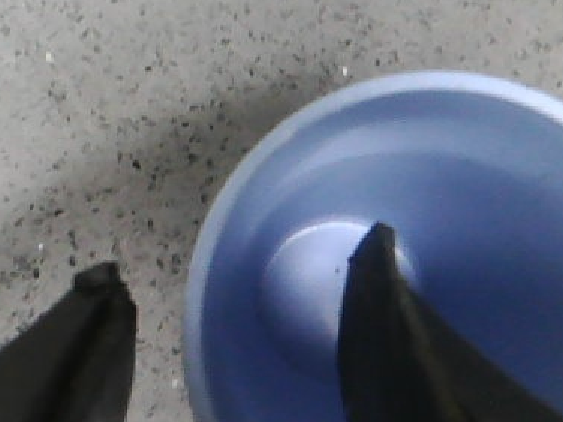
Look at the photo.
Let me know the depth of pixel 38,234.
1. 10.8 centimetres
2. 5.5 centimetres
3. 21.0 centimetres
3

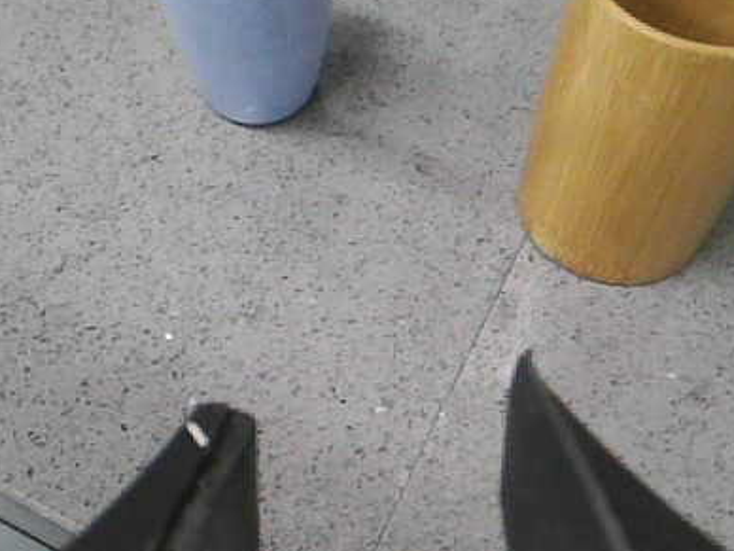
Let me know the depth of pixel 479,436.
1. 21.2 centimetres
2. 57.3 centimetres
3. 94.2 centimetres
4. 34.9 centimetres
4

